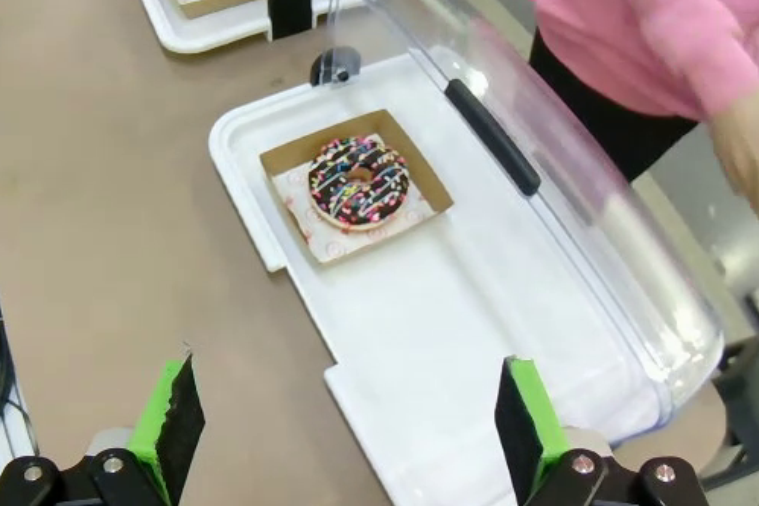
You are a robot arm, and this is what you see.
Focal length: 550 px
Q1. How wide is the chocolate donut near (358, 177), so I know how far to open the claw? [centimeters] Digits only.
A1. 8.9

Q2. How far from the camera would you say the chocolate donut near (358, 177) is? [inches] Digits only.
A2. 19.8

